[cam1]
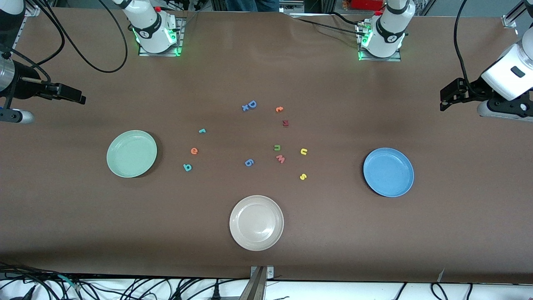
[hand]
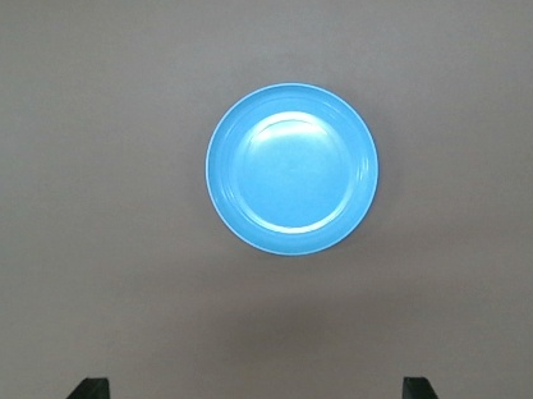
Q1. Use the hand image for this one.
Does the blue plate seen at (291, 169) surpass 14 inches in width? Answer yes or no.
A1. No

